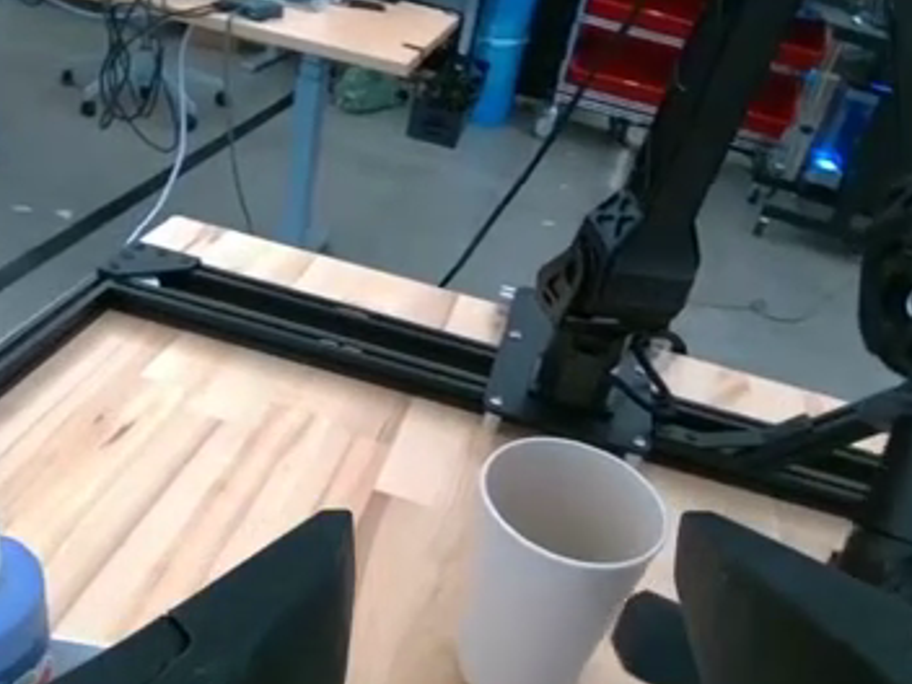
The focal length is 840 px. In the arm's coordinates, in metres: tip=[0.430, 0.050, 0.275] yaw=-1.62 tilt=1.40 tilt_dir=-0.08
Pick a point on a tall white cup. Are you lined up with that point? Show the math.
Tall white cup: at (573, 516)
Where the gripper would land, going straight down: below the picture
Error right in the picture ≈ 0.087 m
Error up in the picture ≈ 0.245 m
Picture right, in the arm's axes = (cos(yaw), sin(yaw)) = (cos(-1.62), sin(-1.62)) = (-0.049, -0.999)
Picture up, in the arm's axes = (-sin(yaw), cos(yaw)) = (0.999, -0.049)
Move = error right · picture right + error up · picture up = 0.087 · (-0.049, -0.999) + 0.245 · (0.999, -0.049) = (0.240, -0.099) m
New position = tip + move = (0.430, 0.050) + (0.240, -0.099) = (0.670, -0.049) m
Length of the move = √(0.240² + (-0.099)²) = 0.260 m
Lined up (within 0.02 m)? 0.260 ≥ 0.02, so no
